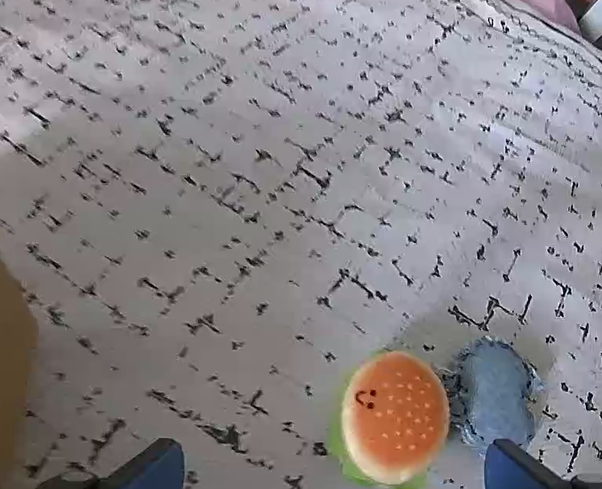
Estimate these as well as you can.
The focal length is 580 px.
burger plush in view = Y
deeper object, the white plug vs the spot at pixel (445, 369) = white plug not found
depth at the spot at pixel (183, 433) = 24 centimetres
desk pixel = not in frame
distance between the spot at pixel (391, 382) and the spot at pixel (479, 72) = 33 centimetres
